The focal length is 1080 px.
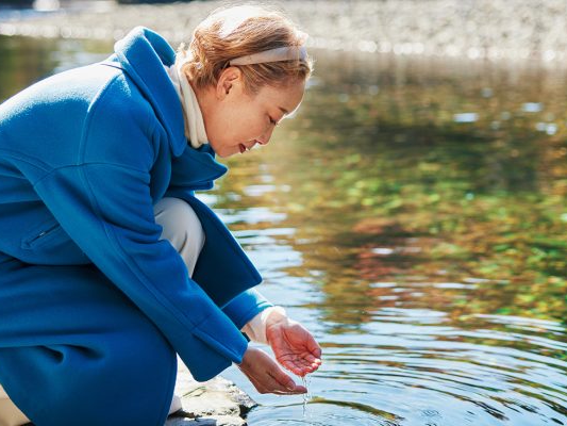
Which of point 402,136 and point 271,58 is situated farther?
point 402,136

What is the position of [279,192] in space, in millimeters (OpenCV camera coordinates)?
(-26, -127, 6668)

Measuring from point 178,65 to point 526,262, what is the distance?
251 centimetres

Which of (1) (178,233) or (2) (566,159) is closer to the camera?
(1) (178,233)

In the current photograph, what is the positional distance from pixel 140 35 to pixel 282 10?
38 centimetres

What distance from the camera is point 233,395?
3.33m

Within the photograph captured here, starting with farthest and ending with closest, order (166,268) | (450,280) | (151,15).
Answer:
(151,15), (450,280), (166,268)

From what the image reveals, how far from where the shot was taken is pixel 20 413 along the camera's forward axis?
2784mm

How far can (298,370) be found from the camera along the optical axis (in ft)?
9.77

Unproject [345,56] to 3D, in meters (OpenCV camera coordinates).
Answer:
(1.04, -2.63, 18.31)

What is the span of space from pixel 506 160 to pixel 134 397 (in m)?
5.27

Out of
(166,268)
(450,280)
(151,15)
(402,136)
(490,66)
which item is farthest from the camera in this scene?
(151,15)

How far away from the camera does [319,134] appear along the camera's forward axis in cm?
916

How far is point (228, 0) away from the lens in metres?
3.45

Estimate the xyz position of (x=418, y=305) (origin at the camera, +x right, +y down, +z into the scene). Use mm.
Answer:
(536, 365, 4315)

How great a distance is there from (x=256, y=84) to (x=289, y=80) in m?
0.09

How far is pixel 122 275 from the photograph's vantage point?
261 cm

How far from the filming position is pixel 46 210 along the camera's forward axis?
2.68 m

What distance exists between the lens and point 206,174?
9.72ft

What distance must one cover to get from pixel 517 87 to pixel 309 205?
6744 mm

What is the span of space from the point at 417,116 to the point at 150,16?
71.3ft

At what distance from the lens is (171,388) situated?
279 cm

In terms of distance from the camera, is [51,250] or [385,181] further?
[385,181]
